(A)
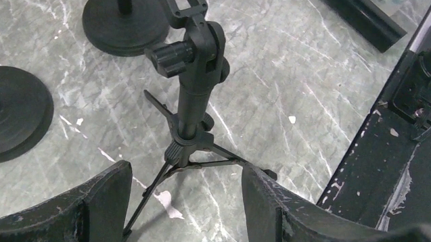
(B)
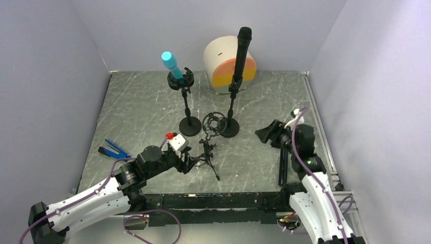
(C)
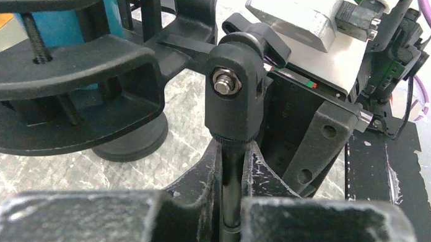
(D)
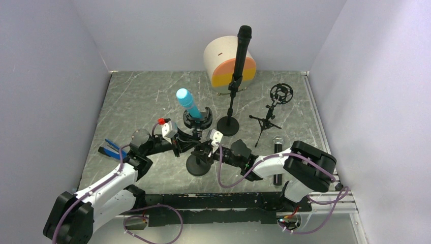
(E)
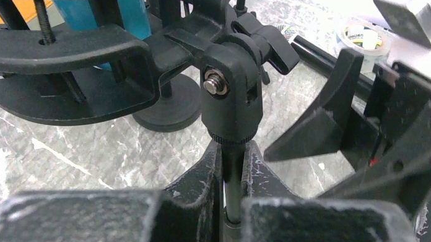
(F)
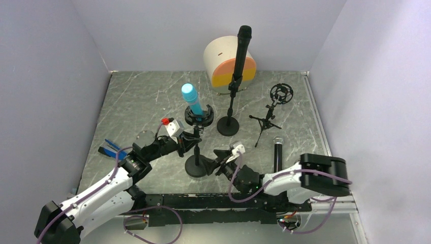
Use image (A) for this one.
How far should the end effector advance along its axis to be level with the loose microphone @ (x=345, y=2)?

321 mm.

